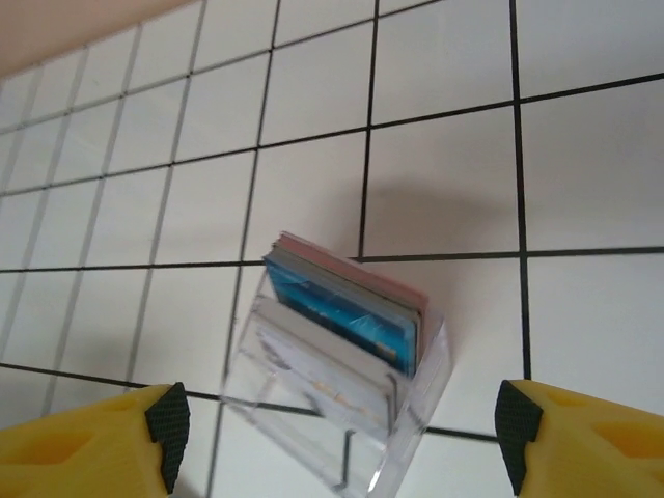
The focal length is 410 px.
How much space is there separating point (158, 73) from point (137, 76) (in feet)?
0.115

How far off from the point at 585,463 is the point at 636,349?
177 mm

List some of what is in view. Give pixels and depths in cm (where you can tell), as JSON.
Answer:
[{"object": "credit cards", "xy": [348, 311], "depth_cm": 19.2}, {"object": "clear plastic box", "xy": [415, 415]}]

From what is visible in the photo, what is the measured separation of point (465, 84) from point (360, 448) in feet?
0.801

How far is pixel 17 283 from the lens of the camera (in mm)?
448

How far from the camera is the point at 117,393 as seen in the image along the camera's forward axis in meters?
0.339

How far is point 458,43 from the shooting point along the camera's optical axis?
0.287 meters

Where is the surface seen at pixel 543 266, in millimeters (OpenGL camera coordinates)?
(118, -7, -227)

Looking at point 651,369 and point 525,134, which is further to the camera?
point 525,134

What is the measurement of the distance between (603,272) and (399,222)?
0.385 feet

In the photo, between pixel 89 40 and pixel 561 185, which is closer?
pixel 561 185

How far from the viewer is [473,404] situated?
0.732ft

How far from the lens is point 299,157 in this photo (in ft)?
1.056

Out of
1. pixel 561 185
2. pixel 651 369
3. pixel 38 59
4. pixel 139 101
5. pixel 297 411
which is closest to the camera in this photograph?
pixel 651 369

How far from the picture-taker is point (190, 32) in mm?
430

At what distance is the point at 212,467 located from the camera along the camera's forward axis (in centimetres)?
28.2

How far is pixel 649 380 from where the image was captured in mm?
193

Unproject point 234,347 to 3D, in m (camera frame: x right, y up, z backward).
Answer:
(-0.071, -0.069, -0.300)
